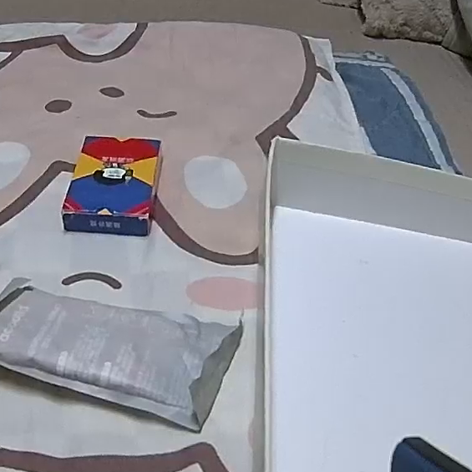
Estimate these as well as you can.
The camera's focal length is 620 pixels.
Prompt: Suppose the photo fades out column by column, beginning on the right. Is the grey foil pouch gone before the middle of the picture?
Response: No.

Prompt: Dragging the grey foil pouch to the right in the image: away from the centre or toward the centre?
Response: Toward the centre.

